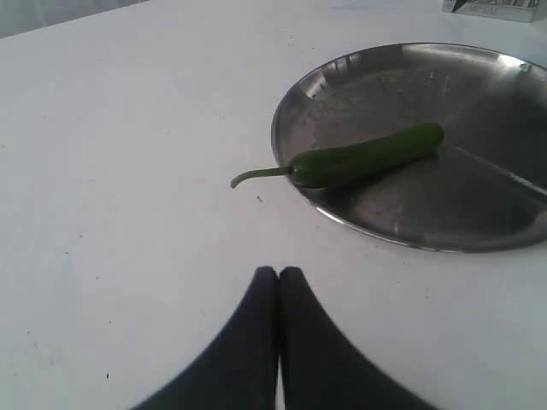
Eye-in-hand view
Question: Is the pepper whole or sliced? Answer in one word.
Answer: Whole

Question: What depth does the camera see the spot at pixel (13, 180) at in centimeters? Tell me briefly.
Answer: Close to 36.0 cm.

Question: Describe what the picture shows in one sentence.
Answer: A long green pepper lies on a round, shiny metal plate on a white tabletop, with dark gripper fingers at the bottom edge and part of a metallic object at the top right.

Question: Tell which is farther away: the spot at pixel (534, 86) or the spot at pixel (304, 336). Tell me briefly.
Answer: It's the spot at pixel (534, 86).

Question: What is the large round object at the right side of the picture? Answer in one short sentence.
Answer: It is a shiny metal plate.

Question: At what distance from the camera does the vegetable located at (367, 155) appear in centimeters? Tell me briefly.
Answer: About 30.1 cm from the camera.

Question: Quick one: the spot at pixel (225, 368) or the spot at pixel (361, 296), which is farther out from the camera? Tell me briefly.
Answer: Probably the spot at pixel (361, 296).

